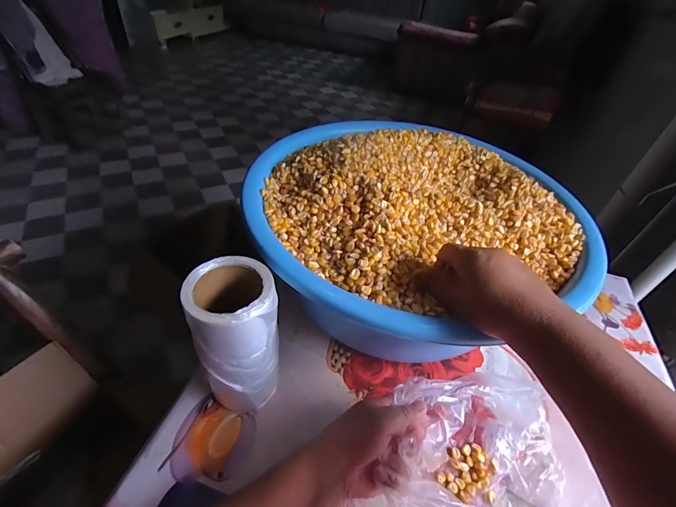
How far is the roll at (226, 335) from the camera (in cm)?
36.4
